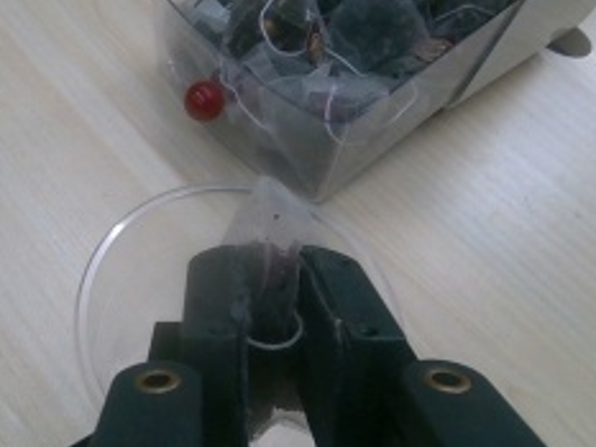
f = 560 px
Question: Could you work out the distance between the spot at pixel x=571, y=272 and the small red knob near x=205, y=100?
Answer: approx. 194 millimetres

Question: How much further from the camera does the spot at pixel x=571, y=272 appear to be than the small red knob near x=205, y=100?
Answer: approx. 53 millimetres

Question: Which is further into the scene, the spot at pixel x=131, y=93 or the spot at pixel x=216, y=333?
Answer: the spot at pixel x=131, y=93

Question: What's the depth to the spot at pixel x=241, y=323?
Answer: approx. 81 millimetres

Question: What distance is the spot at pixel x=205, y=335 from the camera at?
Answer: approx. 77 millimetres

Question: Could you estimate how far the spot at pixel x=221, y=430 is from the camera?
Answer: approx. 75 millimetres

